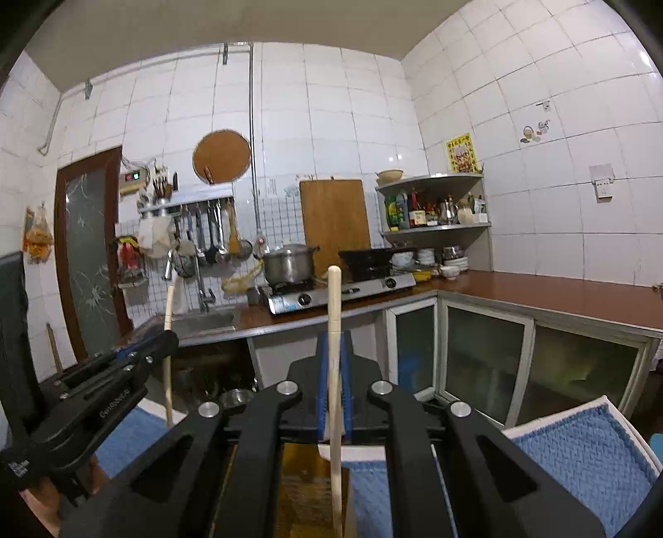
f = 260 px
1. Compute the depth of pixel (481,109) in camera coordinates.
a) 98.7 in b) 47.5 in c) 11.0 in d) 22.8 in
b
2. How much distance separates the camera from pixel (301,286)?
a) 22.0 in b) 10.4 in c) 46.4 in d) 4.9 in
c
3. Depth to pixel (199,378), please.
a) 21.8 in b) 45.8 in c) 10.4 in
b
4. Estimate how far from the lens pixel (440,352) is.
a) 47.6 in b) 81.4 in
a
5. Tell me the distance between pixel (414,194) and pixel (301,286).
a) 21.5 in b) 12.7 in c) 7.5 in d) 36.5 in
d
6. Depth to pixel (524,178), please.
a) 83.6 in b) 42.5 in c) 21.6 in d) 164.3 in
b
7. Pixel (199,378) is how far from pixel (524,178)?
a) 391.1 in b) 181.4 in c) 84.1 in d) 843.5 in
c
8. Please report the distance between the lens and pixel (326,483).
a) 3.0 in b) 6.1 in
b
